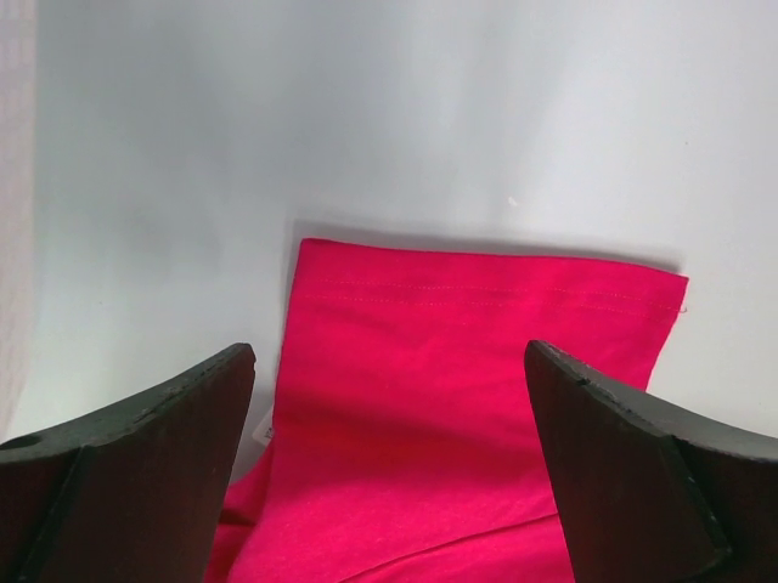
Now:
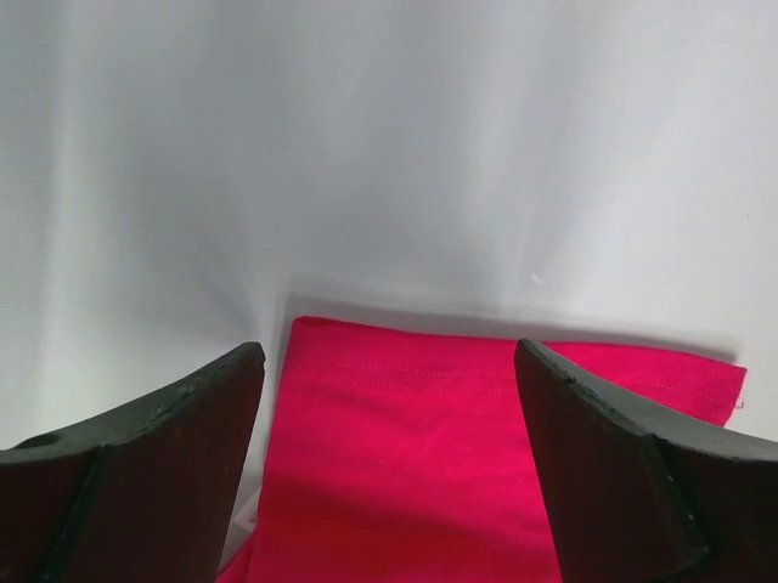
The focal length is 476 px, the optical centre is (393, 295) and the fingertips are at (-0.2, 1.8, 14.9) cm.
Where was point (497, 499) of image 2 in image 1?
[484, 406]
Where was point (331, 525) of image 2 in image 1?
[338, 436]
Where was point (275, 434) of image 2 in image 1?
[285, 351]
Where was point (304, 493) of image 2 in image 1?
[313, 407]
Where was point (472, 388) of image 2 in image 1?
[458, 301]
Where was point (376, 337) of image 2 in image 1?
[372, 256]
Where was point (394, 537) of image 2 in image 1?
[394, 445]
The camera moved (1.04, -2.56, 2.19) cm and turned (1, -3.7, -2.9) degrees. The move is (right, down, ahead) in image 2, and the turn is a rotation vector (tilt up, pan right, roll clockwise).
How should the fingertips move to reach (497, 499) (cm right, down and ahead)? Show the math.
Same point in image 1: (484, 406)
Lens distortion: small
Without the rotation = (484, 406) rotated by (-1, 3.7, 2.9) degrees = (511, 422)
Parallax in y = 422 - 499 = -77 px
Pixels from centre = 422 - 295 = 127 px
Depth = (focal length × move down - pixels from centre × move ahead) / parallax = (476 × (-2.56) - 127 × 2.19) / (-77) = (-1218.56 - 278.13) / (-77) = -1496.69 / (-77) = 19.4 cm
Right of the camera = (x - centre x) × depth / focal length = (497 - 393) × 19.4 / 476 = 4.2 cm
Down from the camera = (y - centre y) × depth / focal length = (499 - 295) × 19.4 / 476 = 8.3 cm
From the fingertips = (right, down, depth) - fingertips = (4.2, 8.3, 19.4) - (-0.2, 1.8, 14.9) = (4.4, 6.5, 4.5) cm
If I closed now, would that point be between the fingertips? no
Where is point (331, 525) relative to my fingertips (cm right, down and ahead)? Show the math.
Same point in image 1: (338, 436)
Lens distortion: small
Without the rotation = (338, 436) rotated by (-1, 3.7, 2.9) degrees = (361, 442)
Parallax in y = 442 - 525 = -83 px
Pixels from centre = 442 - 295 = 147 px
Depth = (focal length × move down - pixels from centre × move ahead) / parallax = (476 × (-2.56) - 147 × 2.19) / (-83) = (-1218.56 - 321.93) / (-83) = -1540.49 / (-83) = 18.6 cm
Right of the camera = (x - centre x) × depth / focal length = (331 - 393) × 18.6 / 476 = -2.4 cm
Down from the camera = (y - centre y) × depth / focal length = (525 - 295) × 18.6 / 476 = 9.0 cm
From the fingertips = (right, down, depth) - fingertips = (-2.4, 9.0, 18.6) - (-0.2, 1.8, 14.9) = (-2.2, 7.2, 3.7) cm
If I closed now, would that point be between the fingertips? no
